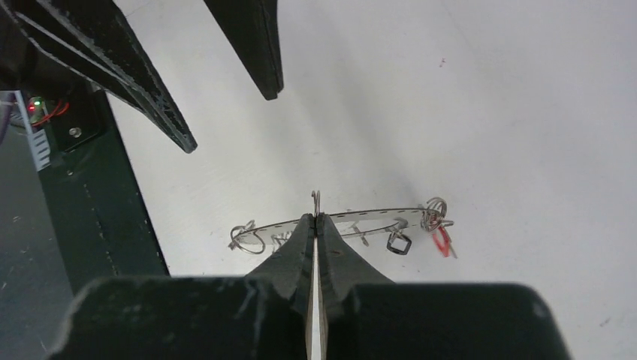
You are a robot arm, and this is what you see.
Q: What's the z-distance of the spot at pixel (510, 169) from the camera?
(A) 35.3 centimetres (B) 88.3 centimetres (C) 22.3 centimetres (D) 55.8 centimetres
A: (A) 35.3 centimetres
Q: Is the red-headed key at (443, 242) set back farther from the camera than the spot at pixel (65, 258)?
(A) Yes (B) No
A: (B) No
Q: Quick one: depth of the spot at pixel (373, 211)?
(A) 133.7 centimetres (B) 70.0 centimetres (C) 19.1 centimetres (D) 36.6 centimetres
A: (D) 36.6 centimetres
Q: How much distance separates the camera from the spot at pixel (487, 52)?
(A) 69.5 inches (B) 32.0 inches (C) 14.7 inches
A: (C) 14.7 inches
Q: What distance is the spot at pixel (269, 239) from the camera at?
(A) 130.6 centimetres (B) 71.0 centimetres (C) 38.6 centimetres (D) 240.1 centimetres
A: (C) 38.6 centimetres
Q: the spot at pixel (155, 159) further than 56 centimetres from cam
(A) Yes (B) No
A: (B) No
